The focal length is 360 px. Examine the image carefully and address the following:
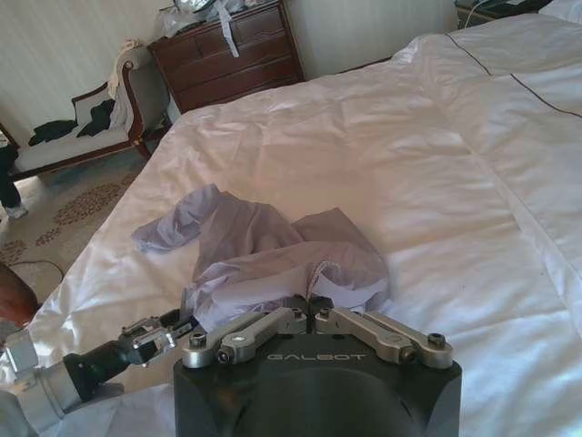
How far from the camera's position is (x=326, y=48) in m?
3.35

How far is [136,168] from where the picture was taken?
3268 mm

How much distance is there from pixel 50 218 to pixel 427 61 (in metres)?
3.05

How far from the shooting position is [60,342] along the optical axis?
70.7 centimetres

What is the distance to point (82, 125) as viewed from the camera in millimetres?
3570

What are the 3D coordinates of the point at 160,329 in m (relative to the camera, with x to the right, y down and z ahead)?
(-0.186, 0.159, 0.520)

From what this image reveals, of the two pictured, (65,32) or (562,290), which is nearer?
(562,290)

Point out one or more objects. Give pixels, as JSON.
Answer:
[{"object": "fabric", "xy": [272, 254]}]

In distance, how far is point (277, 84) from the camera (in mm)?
3049

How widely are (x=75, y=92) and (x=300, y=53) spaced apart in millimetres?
2336

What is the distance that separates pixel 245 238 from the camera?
692mm

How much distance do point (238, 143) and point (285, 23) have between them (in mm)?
2003

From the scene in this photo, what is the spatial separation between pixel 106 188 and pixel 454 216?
10.253ft

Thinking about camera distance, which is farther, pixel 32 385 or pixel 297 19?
pixel 297 19

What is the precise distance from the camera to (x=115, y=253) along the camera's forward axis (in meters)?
0.89

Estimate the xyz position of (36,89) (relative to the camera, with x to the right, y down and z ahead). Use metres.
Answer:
(-2.577, -1.354, 3.633)

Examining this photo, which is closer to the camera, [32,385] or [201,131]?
[32,385]

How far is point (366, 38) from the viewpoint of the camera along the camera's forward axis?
3.29 metres
